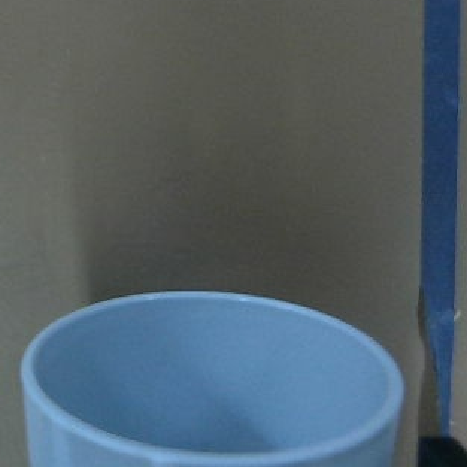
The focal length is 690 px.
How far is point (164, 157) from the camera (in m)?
0.18
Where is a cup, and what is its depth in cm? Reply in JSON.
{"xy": [208, 427], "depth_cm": 18.1}
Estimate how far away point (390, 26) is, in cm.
18.2
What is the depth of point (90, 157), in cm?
18.0
